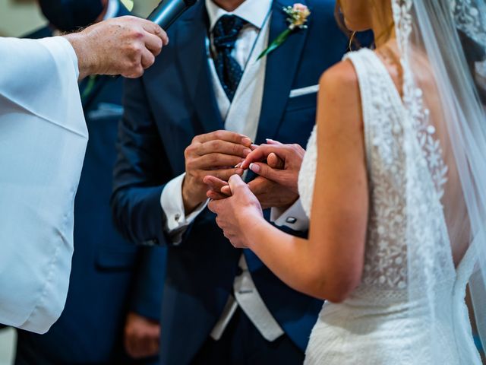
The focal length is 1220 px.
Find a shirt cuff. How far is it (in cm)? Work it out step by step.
Position in the image: (177, 206)
Opposite edges: (172, 179), (180, 230)
Size in the image = sqrt((180 - 172)^2 + (230 - 179)^2) = 52 px
Physical size: about 9.5 cm
Distance = focal length * physical size / size in the image = 1220 * 9.5 / 52 = 222.9 cm
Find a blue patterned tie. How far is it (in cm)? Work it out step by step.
Position in the image: (225, 50)
Opposite edges: (226, 15), (230, 100)
Size in the image = sqrt((230 - 226)^2 + (100 - 15)^2) = 85 px
Physical size: about 15.8 cm
Distance = focal length * physical size / size in the image = 1220 * 15.8 / 85 = 226.8 cm
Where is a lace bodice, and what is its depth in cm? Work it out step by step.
Position in the image: (392, 181)
Opposite edges: (370, 51), (406, 288)
Size in the image = sqrt((406 - 370)^2 + (288 - 51)^2) = 240 px
Physical size: about 34.4 cm
Distance = focal length * physical size / size in the image = 1220 * 34.4 / 240 = 174.9 cm
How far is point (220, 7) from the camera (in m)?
2.305
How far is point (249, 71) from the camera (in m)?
2.227
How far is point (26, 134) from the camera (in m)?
2.004
